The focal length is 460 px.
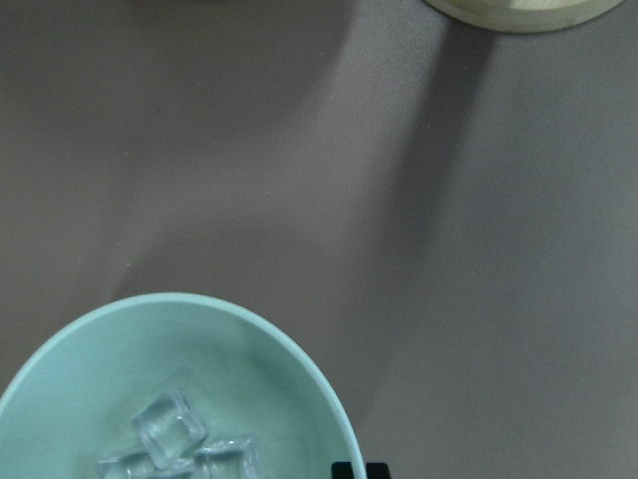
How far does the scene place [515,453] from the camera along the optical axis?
0.21 meters

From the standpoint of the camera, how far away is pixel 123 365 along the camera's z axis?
18.1cm

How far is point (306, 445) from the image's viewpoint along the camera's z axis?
0.20 m

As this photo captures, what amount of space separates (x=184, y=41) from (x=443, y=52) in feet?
0.41

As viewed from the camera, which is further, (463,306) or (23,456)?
(463,306)

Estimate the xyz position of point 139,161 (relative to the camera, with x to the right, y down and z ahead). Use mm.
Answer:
(-88, -37, 224)

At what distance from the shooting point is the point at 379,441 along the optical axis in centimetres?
21.3

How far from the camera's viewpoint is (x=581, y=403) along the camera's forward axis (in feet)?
0.69

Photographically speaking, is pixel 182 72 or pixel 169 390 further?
pixel 182 72

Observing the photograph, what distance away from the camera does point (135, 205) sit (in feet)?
0.73

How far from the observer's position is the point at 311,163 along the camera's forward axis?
221mm

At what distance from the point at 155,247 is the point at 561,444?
0.21 meters

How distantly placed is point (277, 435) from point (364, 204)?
11.0 centimetres

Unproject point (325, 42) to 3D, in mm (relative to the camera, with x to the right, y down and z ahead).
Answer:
(3, -95, 224)

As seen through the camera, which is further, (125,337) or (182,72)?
(182,72)

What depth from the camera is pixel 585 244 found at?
215mm

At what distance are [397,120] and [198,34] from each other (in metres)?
0.11

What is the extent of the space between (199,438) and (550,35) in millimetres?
243

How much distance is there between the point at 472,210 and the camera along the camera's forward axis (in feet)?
0.71

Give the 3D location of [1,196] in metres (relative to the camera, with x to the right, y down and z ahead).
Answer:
(-0.156, -0.021, 0.225)

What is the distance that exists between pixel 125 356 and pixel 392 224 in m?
0.13
